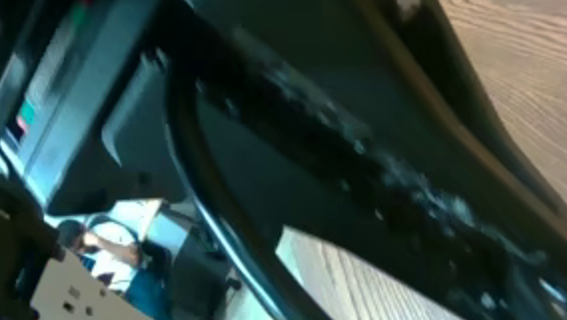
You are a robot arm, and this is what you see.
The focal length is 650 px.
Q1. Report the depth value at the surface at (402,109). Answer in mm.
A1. 99

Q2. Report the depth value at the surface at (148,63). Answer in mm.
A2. 115

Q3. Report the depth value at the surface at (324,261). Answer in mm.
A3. 904

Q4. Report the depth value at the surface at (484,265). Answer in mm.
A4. 108

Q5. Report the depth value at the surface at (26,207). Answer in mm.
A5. 368

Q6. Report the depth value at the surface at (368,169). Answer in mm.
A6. 108

